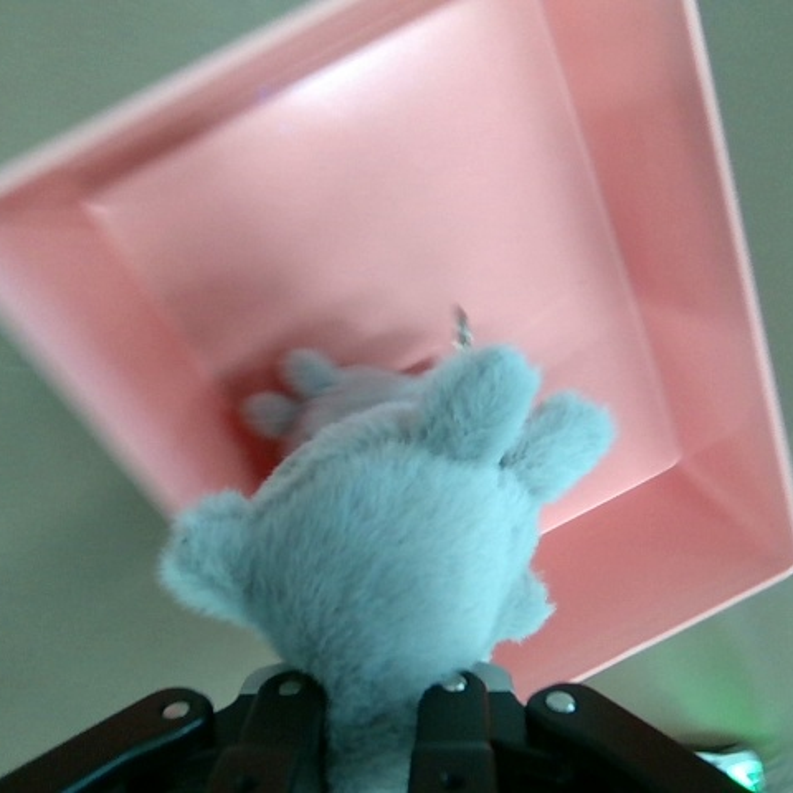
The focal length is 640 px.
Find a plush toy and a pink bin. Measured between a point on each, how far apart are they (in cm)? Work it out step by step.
Plush toy: pixel (379, 554), depth ≈ 12.1 cm
Pink bin: pixel (379, 164), depth ≈ 29.4 cm
Offset in the image plane ≈ 13.8 cm
Depth offset = 29.4 - 12.1 = 17.3 cm
Distance = √(offset in the image plane² + depth offset²) = √(13.8² + 17.3²) = 22.1 cm
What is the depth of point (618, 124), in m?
0.274
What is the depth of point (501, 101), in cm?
29.3
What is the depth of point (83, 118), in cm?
26.3
